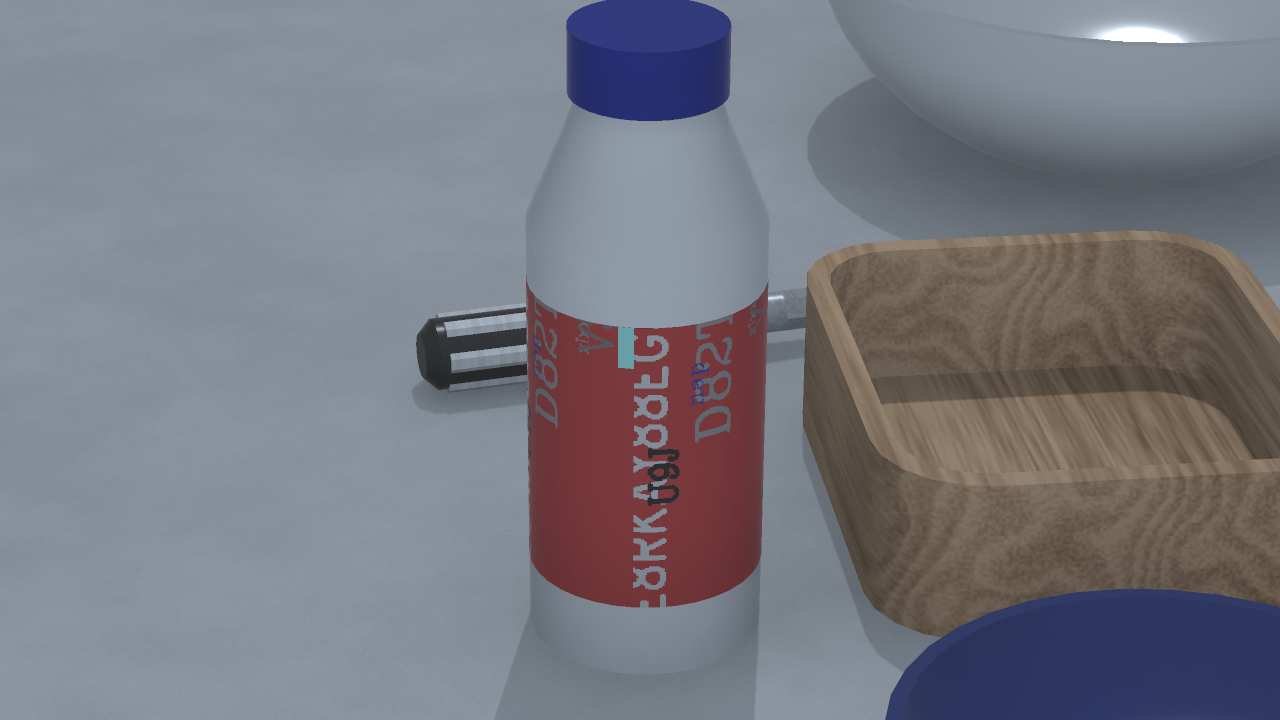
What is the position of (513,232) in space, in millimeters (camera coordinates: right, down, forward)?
(-32, -33, 770)

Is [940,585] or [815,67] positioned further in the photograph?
[815,67]

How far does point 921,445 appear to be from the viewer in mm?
660

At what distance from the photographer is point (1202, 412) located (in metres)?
0.675

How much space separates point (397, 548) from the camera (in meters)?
0.624

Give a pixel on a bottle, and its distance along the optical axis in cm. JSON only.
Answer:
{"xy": [646, 350], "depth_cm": 55.0}

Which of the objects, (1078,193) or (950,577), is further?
(1078,193)

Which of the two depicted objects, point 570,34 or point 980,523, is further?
point 980,523

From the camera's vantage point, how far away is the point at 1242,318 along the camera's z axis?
2.160 ft

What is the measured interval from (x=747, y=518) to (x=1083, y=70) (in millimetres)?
212

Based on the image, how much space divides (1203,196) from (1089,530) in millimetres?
231

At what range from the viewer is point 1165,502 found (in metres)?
0.583

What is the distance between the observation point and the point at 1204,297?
0.680m

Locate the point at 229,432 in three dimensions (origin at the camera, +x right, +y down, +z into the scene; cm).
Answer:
(-9.1, 1.6, 67.0)

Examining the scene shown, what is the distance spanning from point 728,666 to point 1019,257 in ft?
0.475

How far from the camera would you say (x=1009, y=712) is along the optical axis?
1.813ft

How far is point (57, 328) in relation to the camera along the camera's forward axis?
28.26 inches

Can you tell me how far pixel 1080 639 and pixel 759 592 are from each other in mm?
67
